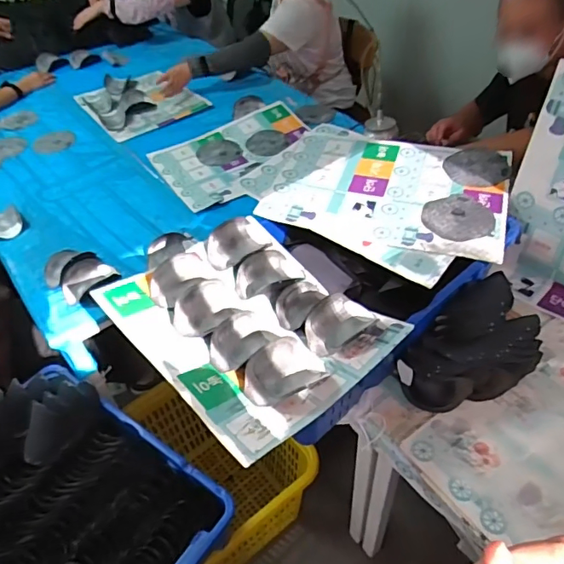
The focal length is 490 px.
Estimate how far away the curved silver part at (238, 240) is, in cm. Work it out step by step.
Edge pixels: (207, 259), (262, 227)
Real size ≈ 13.6 cm
Size in the image = √((262 − 207)² + (259 − 227)²) = 64 px
Depth = focal length × real size / size in the image = 490 × 13.6 / 64 = 104.1 cm
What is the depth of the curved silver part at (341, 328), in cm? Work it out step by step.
Edge pixels: (308, 347), (363, 306)
Real size ≈ 12.5 cm
Size in the image = √((363 − 308)² + (347 − 306)²) = 69 px
Depth = focal length × real size / size in the image = 490 × 12.5 / 69 = 88.8 cm
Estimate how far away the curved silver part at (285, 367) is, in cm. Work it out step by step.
Edge pixels: (245, 395), (318, 356)
Real size ≈ 13.4 cm
Size in the image = √((318 − 245)² + (395 − 356)²) = 83 px
Depth = focal length × real size / size in the image = 490 × 13.4 / 83 = 79.1 cm
